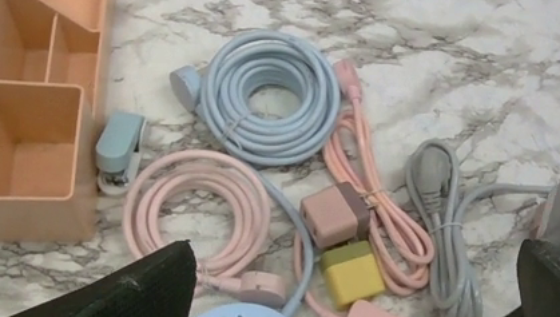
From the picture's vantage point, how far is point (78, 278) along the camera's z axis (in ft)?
1.497

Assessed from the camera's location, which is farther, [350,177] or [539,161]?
[539,161]

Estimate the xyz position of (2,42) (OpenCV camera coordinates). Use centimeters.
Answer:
(-19.3, -8.2, 45.5)

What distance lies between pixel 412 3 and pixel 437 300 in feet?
1.084

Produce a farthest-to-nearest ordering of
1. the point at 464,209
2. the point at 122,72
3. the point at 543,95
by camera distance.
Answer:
the point at 543,95
the point at 122,72
the point at 464,209

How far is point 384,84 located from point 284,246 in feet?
0.640

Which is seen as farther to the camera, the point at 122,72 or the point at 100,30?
the point at 122,72

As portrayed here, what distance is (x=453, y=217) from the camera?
0.478 metres

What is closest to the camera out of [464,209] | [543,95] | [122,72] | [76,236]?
[76,236]

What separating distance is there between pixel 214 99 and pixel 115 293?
0.389 m

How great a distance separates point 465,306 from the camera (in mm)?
438

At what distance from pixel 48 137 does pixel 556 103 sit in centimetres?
48.7

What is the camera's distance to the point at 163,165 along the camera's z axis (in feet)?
1.515

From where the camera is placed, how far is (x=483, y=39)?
24.09 inches

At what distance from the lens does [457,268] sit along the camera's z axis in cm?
44.2

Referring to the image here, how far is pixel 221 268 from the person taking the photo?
45.2cm

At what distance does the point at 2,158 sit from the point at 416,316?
0.338m

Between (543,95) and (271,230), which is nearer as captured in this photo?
(271,230)

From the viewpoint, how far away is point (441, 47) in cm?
59.8

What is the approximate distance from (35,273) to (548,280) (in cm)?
41.5

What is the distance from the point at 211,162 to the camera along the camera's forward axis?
506mm

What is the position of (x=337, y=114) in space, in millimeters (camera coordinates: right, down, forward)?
(50, -37, 493)

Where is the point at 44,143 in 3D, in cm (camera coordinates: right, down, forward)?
(-18.0, -1.1, 49.2)
